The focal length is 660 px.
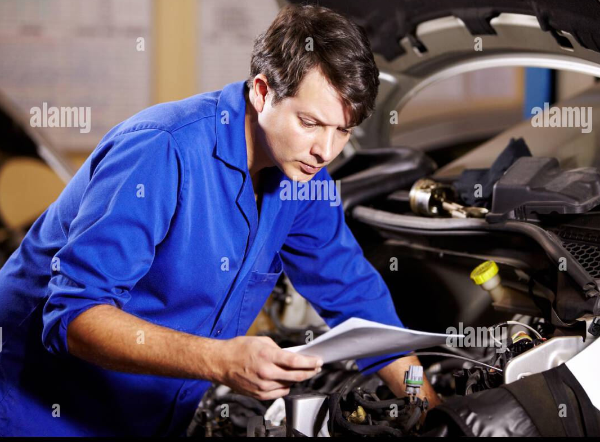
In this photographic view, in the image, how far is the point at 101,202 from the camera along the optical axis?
3.32ft

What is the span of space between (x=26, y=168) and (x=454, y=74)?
2.83 metres

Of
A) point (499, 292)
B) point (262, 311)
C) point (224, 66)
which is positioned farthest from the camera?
point (224, 66)

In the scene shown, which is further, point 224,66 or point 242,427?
point 224,66

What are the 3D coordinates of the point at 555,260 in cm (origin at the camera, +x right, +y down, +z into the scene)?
(44, 7, 113)

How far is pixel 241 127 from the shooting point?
3.92ft

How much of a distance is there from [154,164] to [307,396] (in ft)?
1.59

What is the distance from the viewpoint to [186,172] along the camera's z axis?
3.62 ft

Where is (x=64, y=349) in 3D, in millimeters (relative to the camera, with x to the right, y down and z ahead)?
(-353, 192, 991)

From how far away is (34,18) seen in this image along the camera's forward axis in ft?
13.5

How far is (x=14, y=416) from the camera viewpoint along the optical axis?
1.17 metres

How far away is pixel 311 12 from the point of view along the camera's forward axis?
1.14 meters

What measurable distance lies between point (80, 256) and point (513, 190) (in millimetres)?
871

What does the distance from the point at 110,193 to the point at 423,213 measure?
0.83 metres

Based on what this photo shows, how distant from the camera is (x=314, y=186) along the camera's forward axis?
1.38 m

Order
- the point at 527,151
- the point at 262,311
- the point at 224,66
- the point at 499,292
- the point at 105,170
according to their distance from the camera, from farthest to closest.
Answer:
1. the point at 224,66
2. the point at 262,311
3. the point at 527,151
4. the point at 499,292
5. the point at 105,170

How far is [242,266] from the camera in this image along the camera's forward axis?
125 centimetres

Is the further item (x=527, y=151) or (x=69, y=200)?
(x=527, y=151)

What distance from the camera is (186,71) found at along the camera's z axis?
13.7ft

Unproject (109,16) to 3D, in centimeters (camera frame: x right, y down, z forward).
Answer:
(-120, -129, 416)

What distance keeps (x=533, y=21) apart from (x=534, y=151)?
35cm

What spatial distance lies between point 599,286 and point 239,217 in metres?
0.63

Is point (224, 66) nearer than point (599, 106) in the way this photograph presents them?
No
